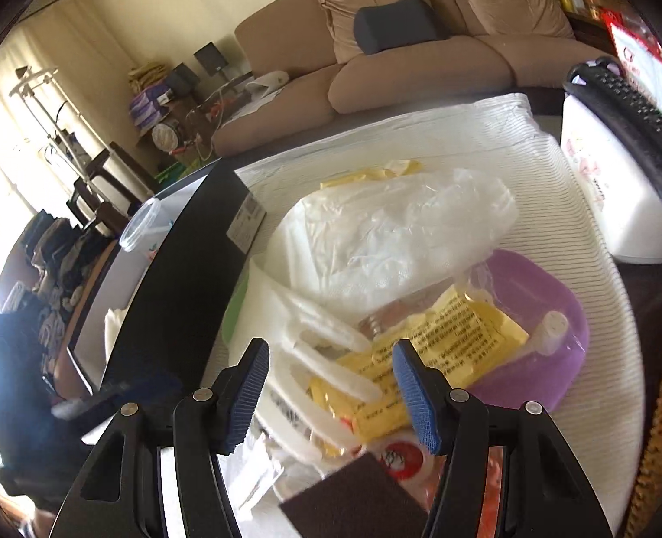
The distance between the lens and pixel x=145, y=263 is 43.5 cm.
The depth of pixel x=465, y=153 is 30.6 cm.
Pixel x=443, y=329 sits 13.8 cm from the camera.
